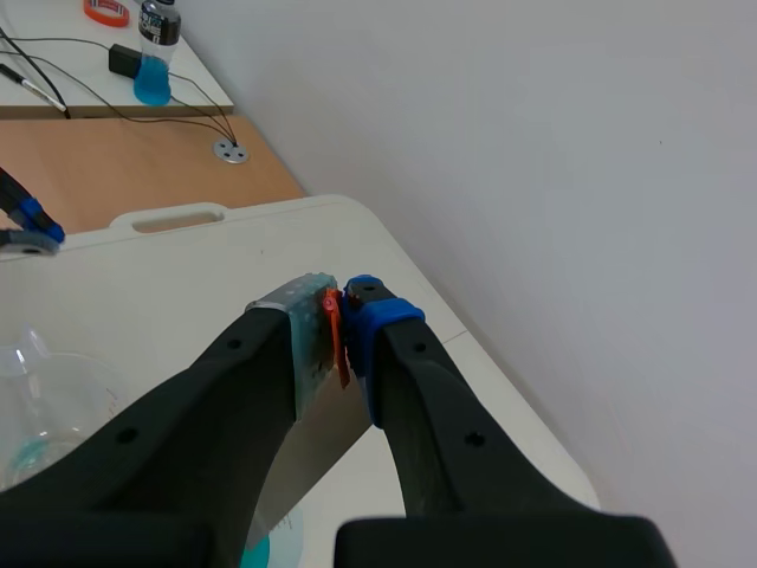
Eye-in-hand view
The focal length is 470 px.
**If I pad the canvas so the blue solution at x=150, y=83 ends up centred, which side needs the extra padding, left or right?**
left

**Measured horizontally, which side edge of the photo is a shorter distance from the blue solution: left or right?**
left

**If the small bottle at x=163, y=28 is the target, which direction of camera turn would correct the aim, left or right?**
left

